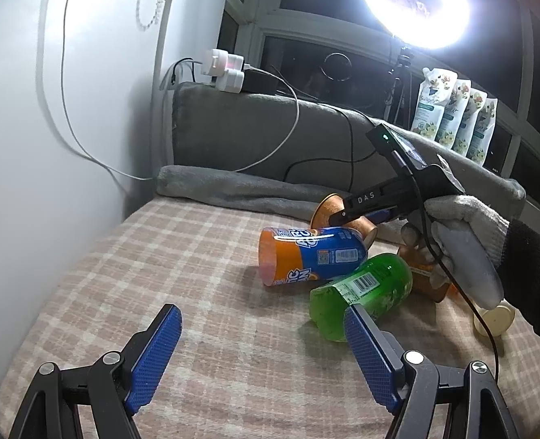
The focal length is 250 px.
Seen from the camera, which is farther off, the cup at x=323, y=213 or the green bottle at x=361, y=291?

That would be the cup.

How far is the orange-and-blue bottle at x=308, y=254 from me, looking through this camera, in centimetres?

Estimated at 26.4 centimetres.

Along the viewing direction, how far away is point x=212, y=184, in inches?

Around 16.6 inches.

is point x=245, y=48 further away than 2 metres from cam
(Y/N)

N

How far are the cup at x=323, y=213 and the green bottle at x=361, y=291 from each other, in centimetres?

Looks like 16.2 centimetres.

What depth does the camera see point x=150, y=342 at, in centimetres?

Roughly 7.8 centimetres from the viewpoint.

